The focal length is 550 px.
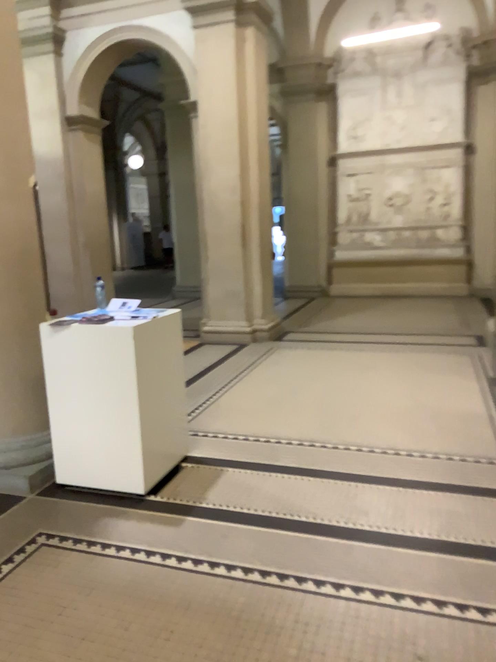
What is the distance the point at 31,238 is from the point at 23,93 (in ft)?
2.93

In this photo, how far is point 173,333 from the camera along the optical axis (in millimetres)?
3285

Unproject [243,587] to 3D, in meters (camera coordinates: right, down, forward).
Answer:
(-0.02, 1.10, 2.29)

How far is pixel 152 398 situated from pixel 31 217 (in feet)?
4.31

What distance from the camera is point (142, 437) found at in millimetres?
3043

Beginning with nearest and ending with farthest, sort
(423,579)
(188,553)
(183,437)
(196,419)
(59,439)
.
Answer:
1. (423,579)
2. (188,553)
3. (59,439)
4. (183,437)
5. (196,419)

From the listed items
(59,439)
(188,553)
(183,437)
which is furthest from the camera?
(183,437)

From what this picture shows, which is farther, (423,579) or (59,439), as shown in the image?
(59,439)

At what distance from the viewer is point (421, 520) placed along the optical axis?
275 cm

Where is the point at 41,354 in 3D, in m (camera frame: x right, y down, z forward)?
(-1.19, 0.18, 3.16)

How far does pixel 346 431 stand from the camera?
3.93 metres

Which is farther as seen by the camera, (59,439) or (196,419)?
(196,419)

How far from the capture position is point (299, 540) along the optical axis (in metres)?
2.62

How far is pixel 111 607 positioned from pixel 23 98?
2836 mm

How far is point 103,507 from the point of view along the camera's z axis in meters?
3.01

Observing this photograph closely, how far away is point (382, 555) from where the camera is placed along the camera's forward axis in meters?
2.46

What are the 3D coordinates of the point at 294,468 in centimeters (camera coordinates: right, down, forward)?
(30, 90, 339)

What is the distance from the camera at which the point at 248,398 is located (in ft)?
15.7

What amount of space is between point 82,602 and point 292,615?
0.85m

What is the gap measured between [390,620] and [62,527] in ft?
5.46

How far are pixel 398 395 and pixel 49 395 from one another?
2.86 meters

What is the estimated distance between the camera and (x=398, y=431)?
389 centimetres
